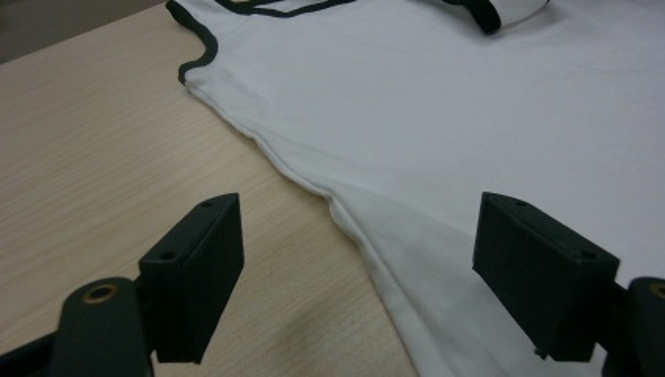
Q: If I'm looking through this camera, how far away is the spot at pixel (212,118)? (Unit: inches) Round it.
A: Approximately 9 in.
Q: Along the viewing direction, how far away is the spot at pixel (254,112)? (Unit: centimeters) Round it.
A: Approximately 21 cm.
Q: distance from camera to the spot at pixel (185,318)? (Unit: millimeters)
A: Approximately 67 mm.
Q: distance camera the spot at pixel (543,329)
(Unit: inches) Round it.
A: Approximately 3 in.
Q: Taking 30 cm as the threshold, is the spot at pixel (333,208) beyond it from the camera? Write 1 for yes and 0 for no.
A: 0
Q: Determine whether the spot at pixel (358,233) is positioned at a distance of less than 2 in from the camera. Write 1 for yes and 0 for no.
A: 0
